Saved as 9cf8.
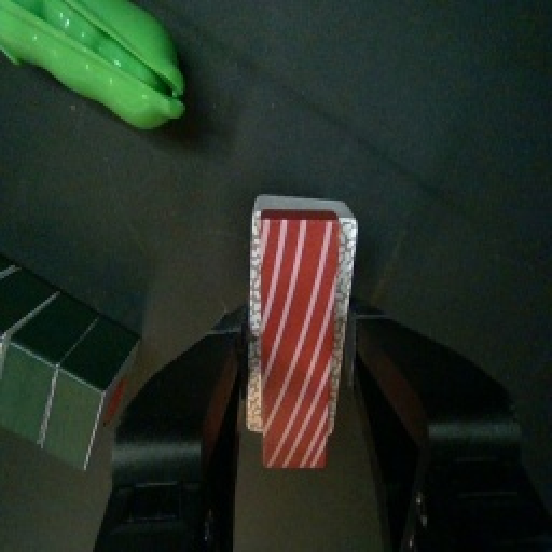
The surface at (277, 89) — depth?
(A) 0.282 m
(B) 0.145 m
B
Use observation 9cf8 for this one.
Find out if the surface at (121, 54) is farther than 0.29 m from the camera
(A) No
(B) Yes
A
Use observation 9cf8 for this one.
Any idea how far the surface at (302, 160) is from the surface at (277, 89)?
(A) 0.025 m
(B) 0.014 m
A
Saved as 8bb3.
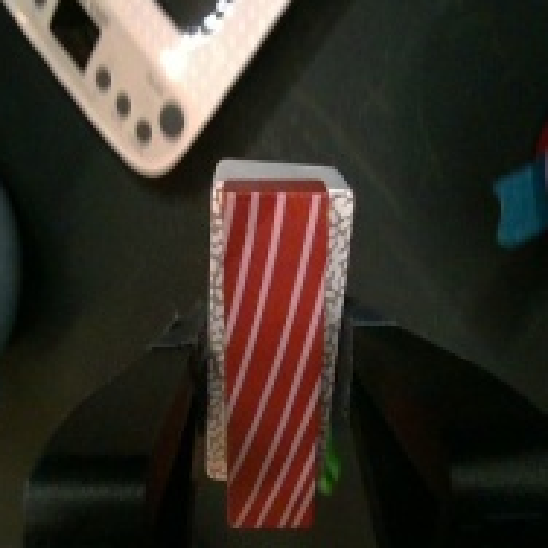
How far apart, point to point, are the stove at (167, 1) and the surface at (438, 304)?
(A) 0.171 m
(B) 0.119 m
A
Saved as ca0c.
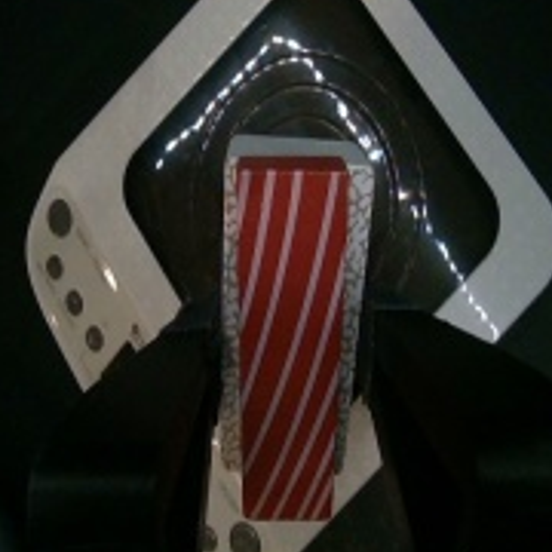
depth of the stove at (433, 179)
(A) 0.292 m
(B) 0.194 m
B
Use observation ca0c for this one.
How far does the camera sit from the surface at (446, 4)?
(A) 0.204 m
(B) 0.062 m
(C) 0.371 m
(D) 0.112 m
A
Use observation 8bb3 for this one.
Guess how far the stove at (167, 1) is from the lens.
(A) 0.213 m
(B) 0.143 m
A
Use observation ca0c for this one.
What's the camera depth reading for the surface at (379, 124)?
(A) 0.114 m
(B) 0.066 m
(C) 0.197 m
C
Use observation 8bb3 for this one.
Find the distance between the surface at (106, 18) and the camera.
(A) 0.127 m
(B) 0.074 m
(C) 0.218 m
C
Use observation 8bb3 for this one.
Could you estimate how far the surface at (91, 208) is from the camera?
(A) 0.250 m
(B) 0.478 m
A
